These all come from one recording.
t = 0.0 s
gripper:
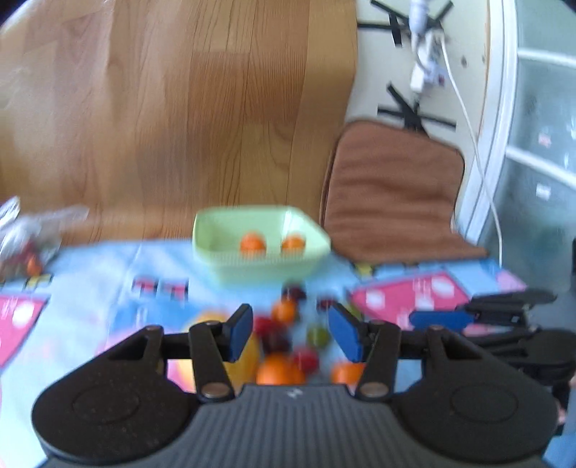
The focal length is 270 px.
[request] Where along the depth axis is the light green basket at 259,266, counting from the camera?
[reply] Around 29.8 centimetres
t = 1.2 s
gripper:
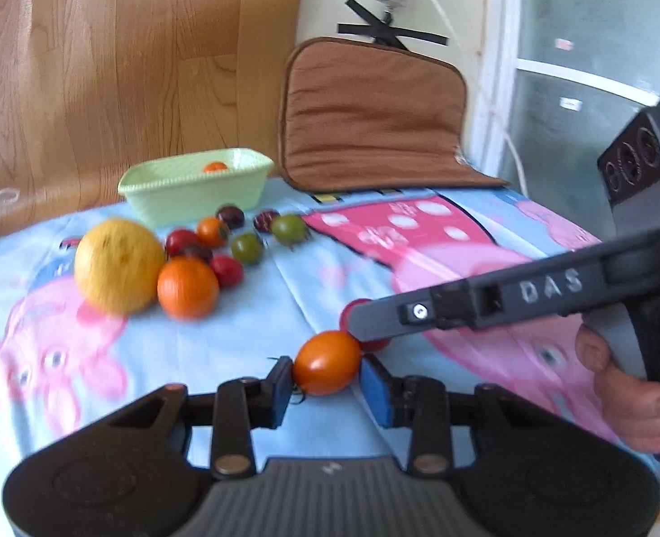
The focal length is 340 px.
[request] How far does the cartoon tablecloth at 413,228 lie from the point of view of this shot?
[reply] Around 33.0 centimetres
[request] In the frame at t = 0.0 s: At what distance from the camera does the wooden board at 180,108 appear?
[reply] Around 34.3 centimetres
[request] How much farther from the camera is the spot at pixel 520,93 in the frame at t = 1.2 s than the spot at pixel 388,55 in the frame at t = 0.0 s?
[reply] 14.4 centimetres
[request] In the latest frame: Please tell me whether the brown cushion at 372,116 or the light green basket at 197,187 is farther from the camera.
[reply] The brown cushion
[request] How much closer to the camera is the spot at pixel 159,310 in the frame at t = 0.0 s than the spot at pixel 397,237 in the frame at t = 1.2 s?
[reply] 4.5 centimetres
